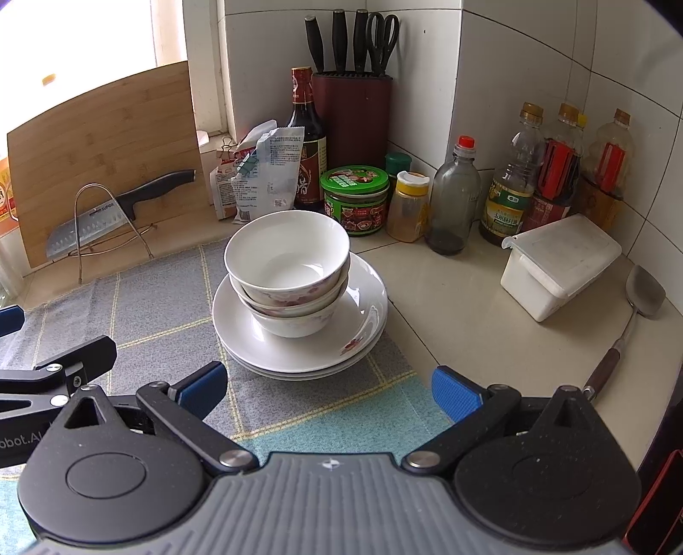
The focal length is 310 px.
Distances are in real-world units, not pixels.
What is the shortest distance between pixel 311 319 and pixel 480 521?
24.3 centimetres

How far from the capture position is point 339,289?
0.268 meters

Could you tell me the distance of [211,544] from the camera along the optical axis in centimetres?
3.2

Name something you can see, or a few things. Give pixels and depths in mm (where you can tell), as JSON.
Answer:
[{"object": "knife block", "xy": [352, 115], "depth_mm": 444}, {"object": "desk", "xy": [461, 299], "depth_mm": 383}, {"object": "grey checked cloth", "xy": [162, 308], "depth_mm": 373}, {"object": "dark sauce bottle", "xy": [309, 141], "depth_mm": 440}, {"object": "metal spatula", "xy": [636, 308]}, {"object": "green-lidded jar", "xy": [355, 199], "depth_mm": 430}]

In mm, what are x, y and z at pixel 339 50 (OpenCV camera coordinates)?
(15, -402, 414)

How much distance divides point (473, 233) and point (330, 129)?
0.289m

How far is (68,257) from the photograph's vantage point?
1.530 feet

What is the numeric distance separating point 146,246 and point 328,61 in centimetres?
43.6

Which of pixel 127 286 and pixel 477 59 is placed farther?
pixel 127 286

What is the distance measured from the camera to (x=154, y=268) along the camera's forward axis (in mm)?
430

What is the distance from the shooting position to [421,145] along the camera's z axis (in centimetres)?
43.8

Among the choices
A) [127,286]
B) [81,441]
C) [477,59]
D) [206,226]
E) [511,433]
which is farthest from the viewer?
[206,226]

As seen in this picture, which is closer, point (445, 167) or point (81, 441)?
point (81, 441)

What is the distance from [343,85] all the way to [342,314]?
0.344 m

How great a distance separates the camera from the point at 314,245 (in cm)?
31.0

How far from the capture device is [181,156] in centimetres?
41.3

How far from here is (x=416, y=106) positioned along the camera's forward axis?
0.411 meters

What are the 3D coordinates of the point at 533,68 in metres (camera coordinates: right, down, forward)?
(0.321, -0.354, 0.329)
